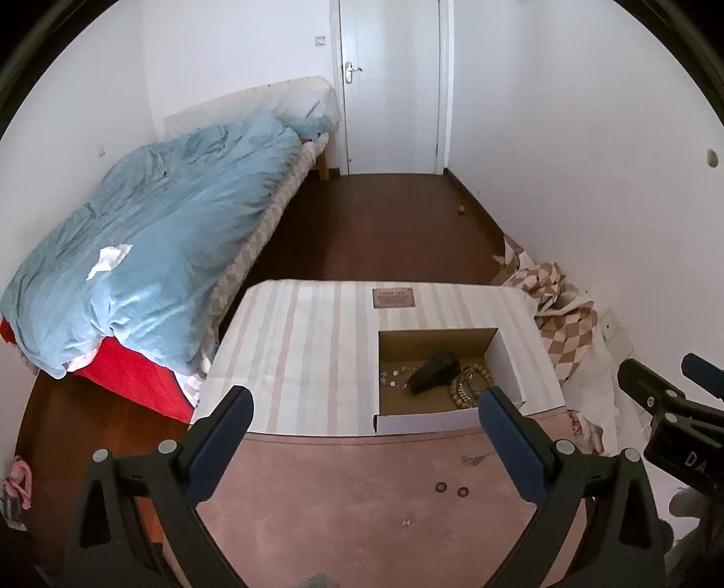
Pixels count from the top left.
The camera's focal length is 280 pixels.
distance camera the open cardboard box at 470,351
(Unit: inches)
15.4 in
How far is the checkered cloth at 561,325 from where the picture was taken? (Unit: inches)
28.2 in
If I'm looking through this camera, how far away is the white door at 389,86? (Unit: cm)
170.2 cm
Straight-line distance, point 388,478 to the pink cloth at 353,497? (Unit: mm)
49 mm
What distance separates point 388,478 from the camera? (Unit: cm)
28.8 cm
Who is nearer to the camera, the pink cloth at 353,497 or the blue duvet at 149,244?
the pink cloth
